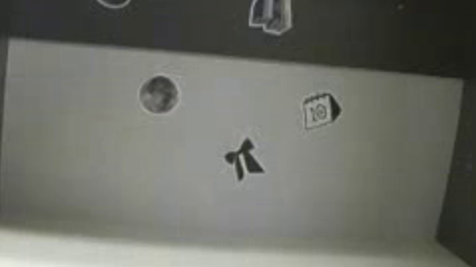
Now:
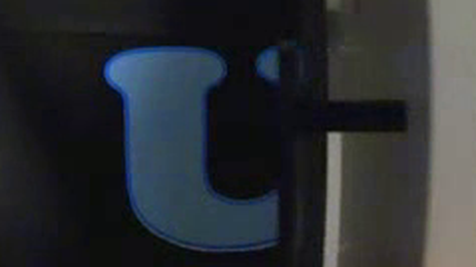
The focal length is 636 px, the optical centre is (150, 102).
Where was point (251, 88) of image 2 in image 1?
out of view
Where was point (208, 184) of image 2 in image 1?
out of view
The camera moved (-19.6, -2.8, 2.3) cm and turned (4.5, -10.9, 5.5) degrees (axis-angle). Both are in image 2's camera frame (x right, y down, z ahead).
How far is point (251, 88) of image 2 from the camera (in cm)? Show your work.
In image 1: out of view, so can't triangulate
Estimated depth ≈ 85.3 cm
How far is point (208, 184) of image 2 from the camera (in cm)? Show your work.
In image 1: out of view, so can't triangulate
Estimated depth ≈ 87.0 cm
